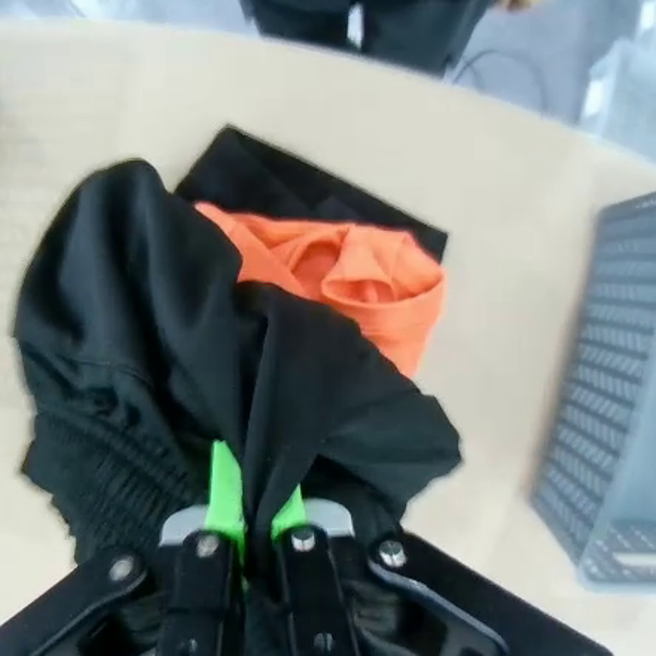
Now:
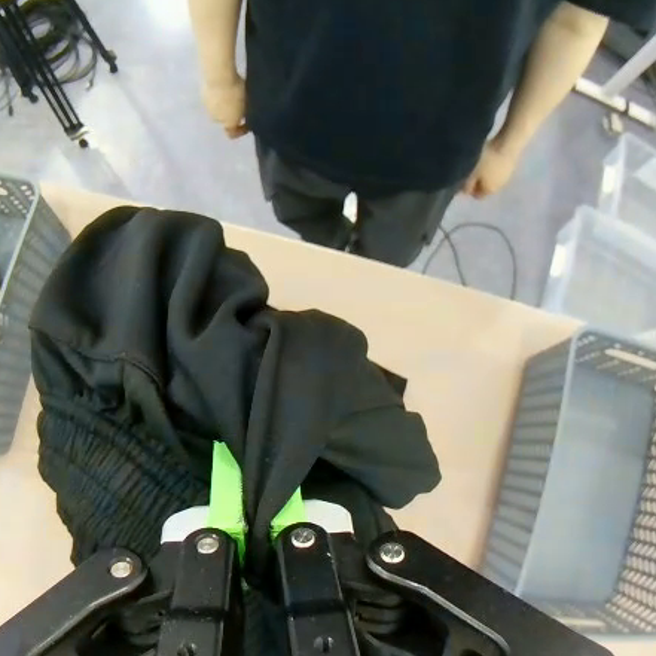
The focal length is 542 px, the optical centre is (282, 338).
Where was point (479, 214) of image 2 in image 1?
[505, 42]
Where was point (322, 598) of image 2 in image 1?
on the gripper
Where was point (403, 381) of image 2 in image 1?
[442, 238]
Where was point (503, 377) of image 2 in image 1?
[570, 232]
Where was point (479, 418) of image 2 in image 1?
[540, 287]
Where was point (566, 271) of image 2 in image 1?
[603, 109]
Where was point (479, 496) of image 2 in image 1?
[537, 390]
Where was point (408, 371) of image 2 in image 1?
[445, 221]
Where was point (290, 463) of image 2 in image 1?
moved
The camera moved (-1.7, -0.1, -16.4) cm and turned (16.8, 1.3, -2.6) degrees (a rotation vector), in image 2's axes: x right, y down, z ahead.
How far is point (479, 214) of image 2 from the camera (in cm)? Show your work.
In image 1: (505, 42)
Lens distortion: too large to triangulate
Depth ≈ 155.8 cm
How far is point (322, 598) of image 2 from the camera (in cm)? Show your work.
In image 1: it moves with the camera, so can't triangulate
Depth ≈ 8.6 cm
